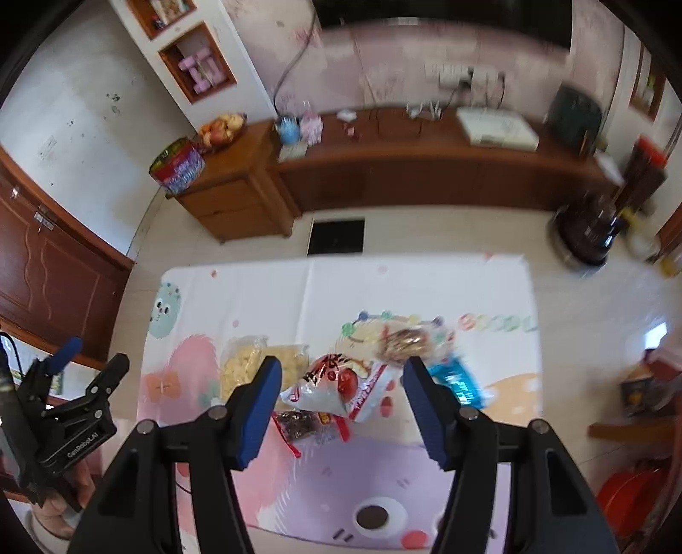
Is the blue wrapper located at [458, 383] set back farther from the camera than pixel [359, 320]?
no
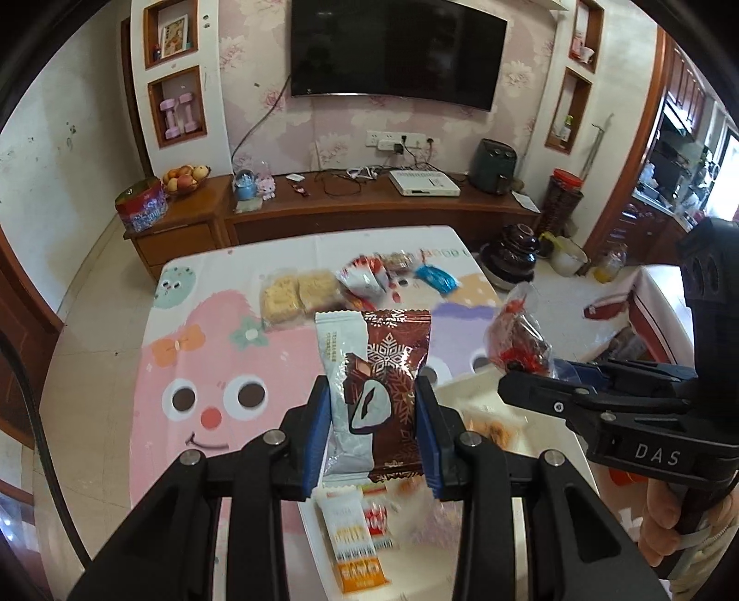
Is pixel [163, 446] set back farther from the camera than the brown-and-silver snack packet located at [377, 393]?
yes
